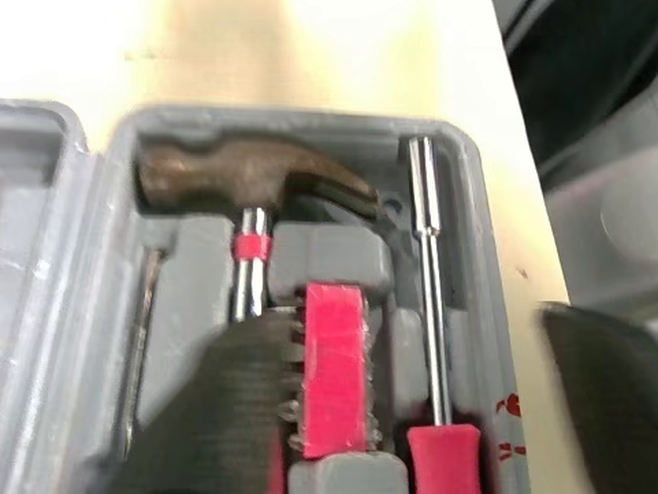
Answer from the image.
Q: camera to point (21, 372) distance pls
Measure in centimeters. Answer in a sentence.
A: It's about 13.3 cm away.
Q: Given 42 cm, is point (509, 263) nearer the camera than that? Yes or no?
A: Yes
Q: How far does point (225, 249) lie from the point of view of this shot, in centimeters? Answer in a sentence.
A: Its depth is about 15.8 cm.
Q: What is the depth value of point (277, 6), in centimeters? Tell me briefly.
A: Depth: 22.8 cm.
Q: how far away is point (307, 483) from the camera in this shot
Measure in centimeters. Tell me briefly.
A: About 12.7 cm.
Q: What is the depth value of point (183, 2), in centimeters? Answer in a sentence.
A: That's 22.6 cm.
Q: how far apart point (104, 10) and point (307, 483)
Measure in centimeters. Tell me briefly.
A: approx 19.4 cm
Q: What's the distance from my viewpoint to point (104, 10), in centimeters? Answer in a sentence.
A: The camera is 22.0 cm from point (104, 10).
